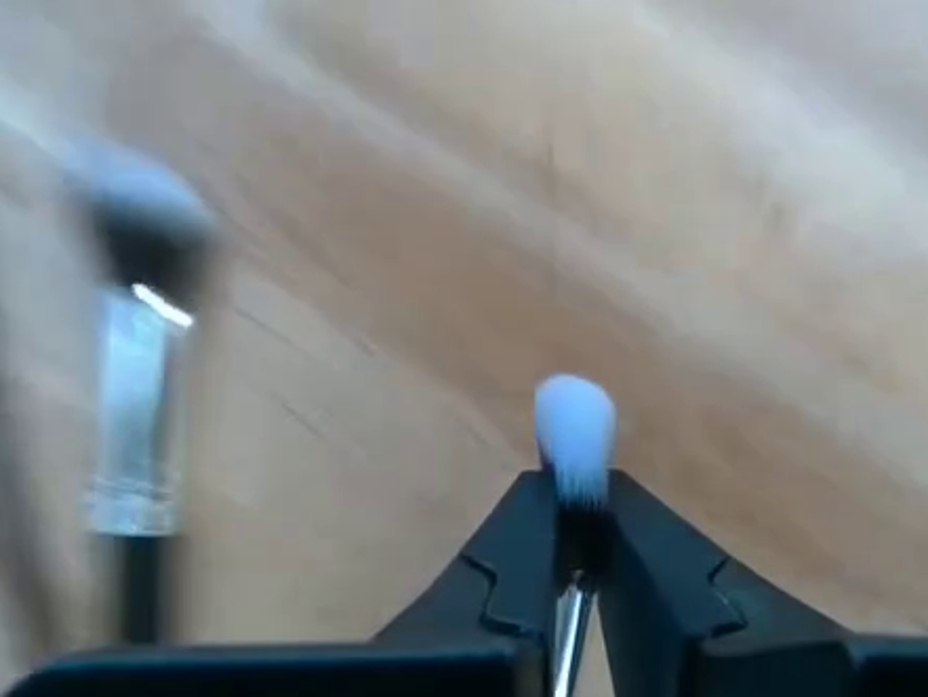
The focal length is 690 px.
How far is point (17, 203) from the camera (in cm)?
13.1
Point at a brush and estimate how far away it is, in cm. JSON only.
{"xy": [152, 222], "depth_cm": 13.2}
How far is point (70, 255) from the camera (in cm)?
13.2
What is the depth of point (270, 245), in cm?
13.4
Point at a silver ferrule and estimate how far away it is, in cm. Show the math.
Pixel: (133, 493)
Endpoints: (132, 536), (147, 290)
Size in the image = √((147 − 132)² + (536 − 290)²) = 246 px
True size ≈ 4.9 cm
Distance = focal length × true size ÷ size in the image = 690 × 4.9 ÷ 246 = 13.7 cm
